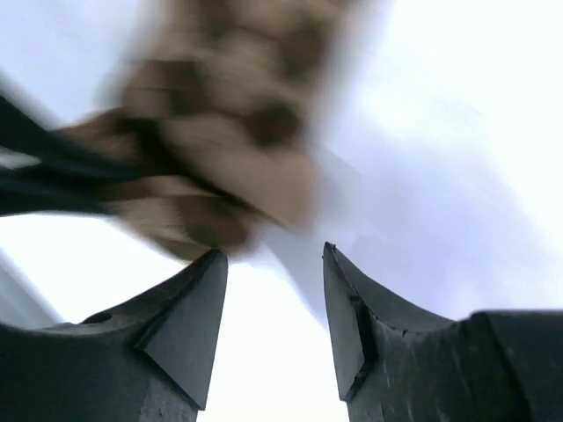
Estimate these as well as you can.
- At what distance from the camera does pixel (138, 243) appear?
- Roughly 20.1 cm from the viewpoint.
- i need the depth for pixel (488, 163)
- The camera is 13.5 cm from pixel (488, 163).
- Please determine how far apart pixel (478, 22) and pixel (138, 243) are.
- About 19.4 cm apart.
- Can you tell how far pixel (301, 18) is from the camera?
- 12.5 cm.
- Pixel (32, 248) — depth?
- It's roughly 22.9 cm from the lens.
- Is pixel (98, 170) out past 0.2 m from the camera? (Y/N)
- N
